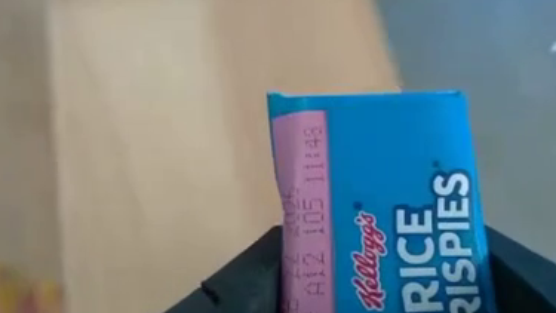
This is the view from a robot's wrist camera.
the camera and the narrow printed panel located at (310, 267) more than 1 inch apart? (yes/no)
Answer: Yes.
So is the point at (549, 300) further from the camera than 1 inch, would you say? (yes/no)
Answer: Yes.
How far back from the lens is the point at (377, 122) (inches)? Digits only.
Answer: 3.6
How far away does the point at (294, 232) sit from the point where this was shot (inches)? Digits only.
Answer: 3.4
the depth at the point at (224, 20) (inches)? Digits only.
Answer: 11.8
What distance is there between the narrow printed panel located at (310, 267) and the point at (54, 212) (inches)? Digits only.
Answer: 14.5
Give me the depth of the point at (12, 215). I need it in inches. Digits only.
Answer: 15.8
Depth of the point at (24, 64) from the viewer (inches)? Digits only.
Answer: 17.8
